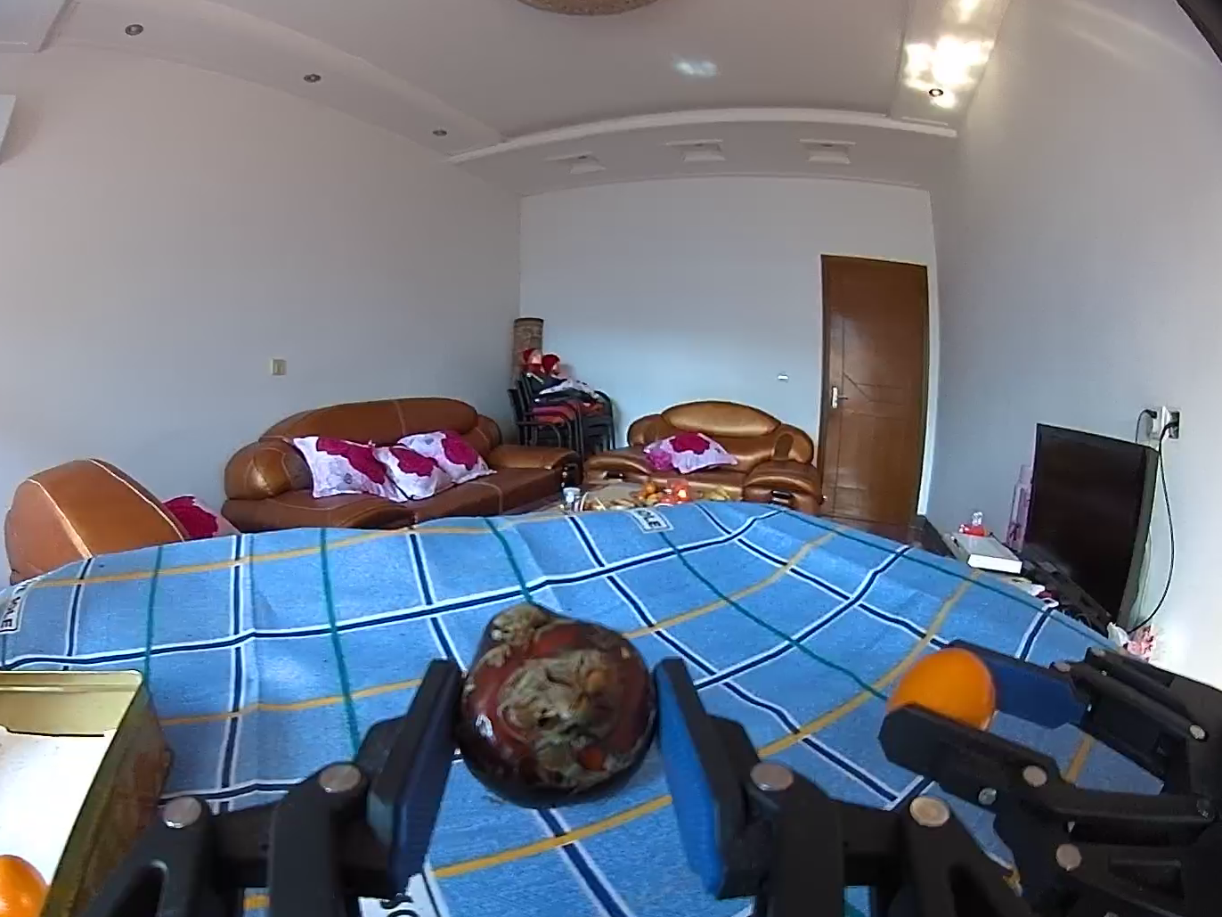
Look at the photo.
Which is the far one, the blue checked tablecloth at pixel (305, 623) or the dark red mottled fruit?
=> The blue checked tablecloth.
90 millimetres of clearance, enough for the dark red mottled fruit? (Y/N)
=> Y.
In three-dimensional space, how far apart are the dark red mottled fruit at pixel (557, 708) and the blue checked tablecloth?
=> 340 millimetres.
